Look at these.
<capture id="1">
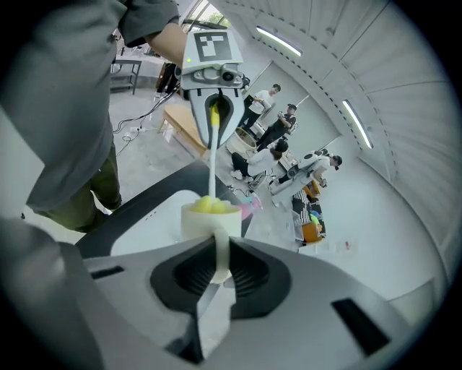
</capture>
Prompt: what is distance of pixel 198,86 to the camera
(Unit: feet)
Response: 0.5 feet

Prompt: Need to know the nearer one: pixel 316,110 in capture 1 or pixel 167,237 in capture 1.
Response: pixel 167,237 in capture 1

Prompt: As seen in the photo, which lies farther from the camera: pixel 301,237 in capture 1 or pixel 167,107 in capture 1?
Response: pixel 301,237 in capture 1

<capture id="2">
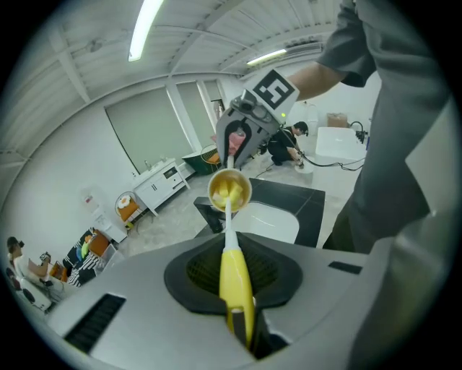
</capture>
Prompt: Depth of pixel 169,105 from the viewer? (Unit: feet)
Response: 7.3 feet

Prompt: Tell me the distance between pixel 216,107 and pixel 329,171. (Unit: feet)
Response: 12.8 feet

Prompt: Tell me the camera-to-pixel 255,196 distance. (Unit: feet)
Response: 1.9 feet

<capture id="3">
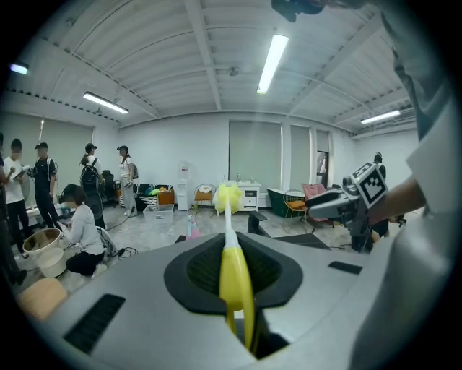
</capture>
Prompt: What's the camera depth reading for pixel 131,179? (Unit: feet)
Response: 6.4 feet

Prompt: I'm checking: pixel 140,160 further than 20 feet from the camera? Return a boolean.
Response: false

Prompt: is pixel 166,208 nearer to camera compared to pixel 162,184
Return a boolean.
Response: true

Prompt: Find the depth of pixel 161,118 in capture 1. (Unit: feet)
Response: 5.5 feet

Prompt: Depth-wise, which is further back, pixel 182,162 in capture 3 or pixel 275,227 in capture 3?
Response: pixel 182,162 in capture 3

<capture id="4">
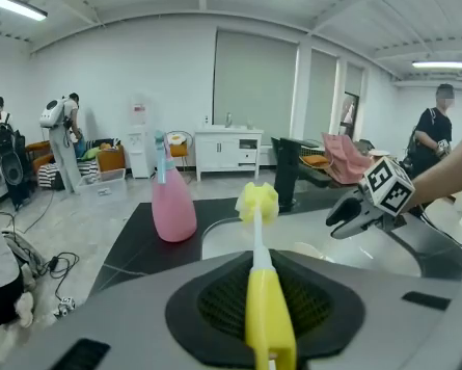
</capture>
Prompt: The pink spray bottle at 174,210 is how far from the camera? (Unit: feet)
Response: 0.9 feet

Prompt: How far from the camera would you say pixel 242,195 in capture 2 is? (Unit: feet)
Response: 0.7 feet

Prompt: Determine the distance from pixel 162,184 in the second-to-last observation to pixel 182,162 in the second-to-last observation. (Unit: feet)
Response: 3.3 feet

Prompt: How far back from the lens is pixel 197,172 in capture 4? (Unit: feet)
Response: 7.8 feet

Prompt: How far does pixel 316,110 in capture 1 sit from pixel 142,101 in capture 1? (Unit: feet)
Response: 15.8 feet

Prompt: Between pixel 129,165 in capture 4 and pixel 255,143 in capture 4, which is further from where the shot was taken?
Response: pixel 129,165 in capture 4

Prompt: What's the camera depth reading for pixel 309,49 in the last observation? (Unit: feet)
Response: 6.9 feet

